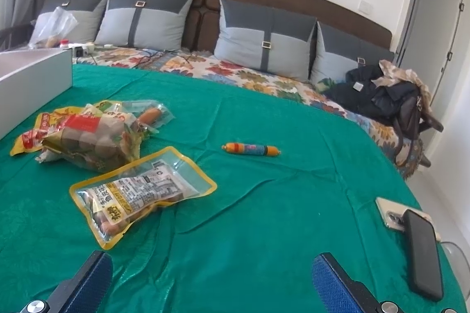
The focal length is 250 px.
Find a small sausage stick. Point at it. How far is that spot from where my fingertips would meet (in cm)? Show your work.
Where the fingertips would meet: pixel (212, 252), depth ≈ 12.9 cm
Small sausage stick: pixel (250, 149), depth ≈ 38.9 cm
Forward = object depth - fingertip depth = 38.9 - 12.9 = 26.0 cm
Right of the fingertips ≈ 6.1 cm
Down from the fingertips ≈ -9.0 cm
Total distance = √(forward² + right² + down²) = √(26.0² + 6.1² + (-9.0)²) = 28.2 cm
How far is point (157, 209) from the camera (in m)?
0.27
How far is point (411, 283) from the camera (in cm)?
22.4
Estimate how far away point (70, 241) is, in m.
0.22
